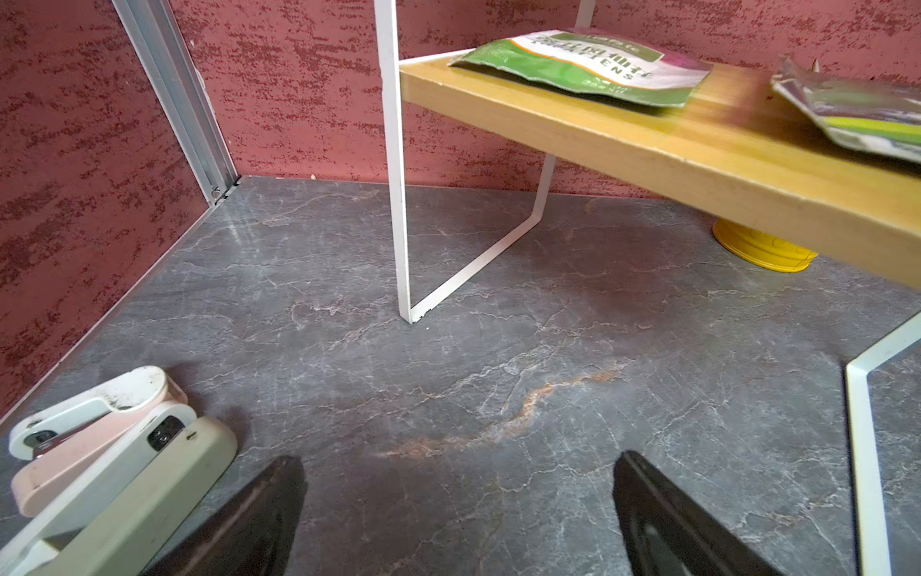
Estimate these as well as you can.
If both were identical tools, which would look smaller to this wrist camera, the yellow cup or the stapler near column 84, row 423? the yellow cup
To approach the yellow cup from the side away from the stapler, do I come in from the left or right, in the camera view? right
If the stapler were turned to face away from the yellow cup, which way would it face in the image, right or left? left
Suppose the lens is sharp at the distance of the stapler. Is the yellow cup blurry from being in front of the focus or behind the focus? behind the focus
